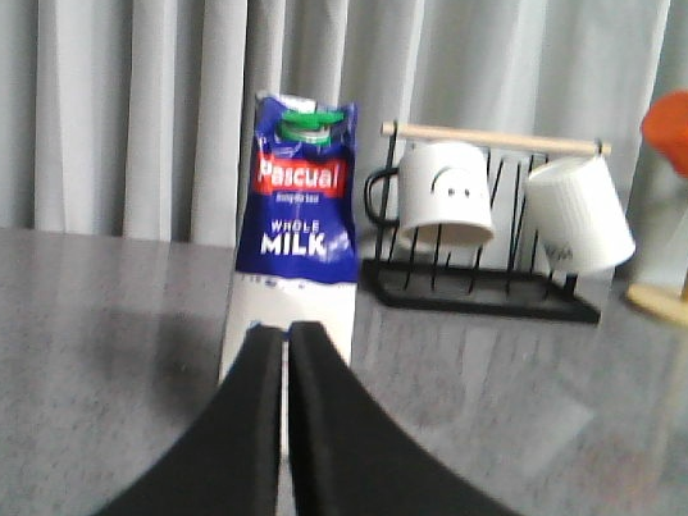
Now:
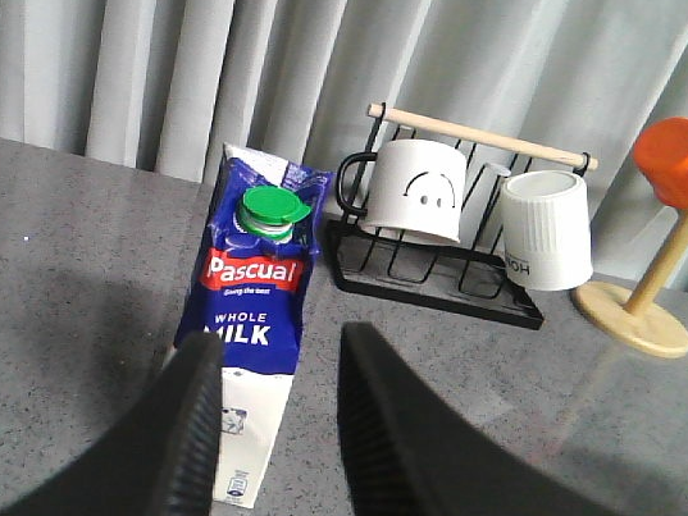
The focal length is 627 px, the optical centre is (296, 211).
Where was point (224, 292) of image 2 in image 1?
[277, 198]
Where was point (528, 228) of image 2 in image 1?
[560, 207]
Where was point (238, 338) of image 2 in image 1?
[296, 249]
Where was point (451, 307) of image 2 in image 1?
[502, 312]
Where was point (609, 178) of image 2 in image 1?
[628, 178]
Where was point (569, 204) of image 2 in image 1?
[593, 179]
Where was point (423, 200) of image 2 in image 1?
[450, 192]
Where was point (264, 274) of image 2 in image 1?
[311, 180]
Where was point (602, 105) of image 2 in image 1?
[602, 108]
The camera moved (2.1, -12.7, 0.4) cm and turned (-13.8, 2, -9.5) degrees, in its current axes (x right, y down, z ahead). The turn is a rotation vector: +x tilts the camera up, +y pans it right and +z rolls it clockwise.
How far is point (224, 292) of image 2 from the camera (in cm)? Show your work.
Match in image 1: (277, 198)
Lens distortion: small
With the camera's turn undone = (277, 198) rotated by (13.8, -2, 9.5) degrees = (269, 39)
Parallax in y = 39 - 292 = -253 px
Pixels from centre = 39 - 211 = -172 px
Depth = (focal length · move down - pixels from centre · move ahead) / parallax = (627 · (-12.7) - (-172) · 0.4) / (-253) = (-7962.9 - (-68.8)) / (-253) = -7894.1 / (-253) = 31.2 cm
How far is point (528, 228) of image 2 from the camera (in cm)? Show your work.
Match in image 1: (560, 207)
Lens distortion: small
With the camera's turn undone = (560, 207) rotated by (13.8, -2, 9.5) degrees = (550, 98)
Parallax in y = 98 - 228 = -130 px
Pixels from centre = 98 - 211 = -113 px
Depth = (focal length · move down - pixels from centre · move ahead) / parallax = (627 · (-12.7) - (-113) · 0.4) / (-130) = (-7962.9 - (-45.2)) / (-130) = -7917.7 / (-130) = 60.9 cm
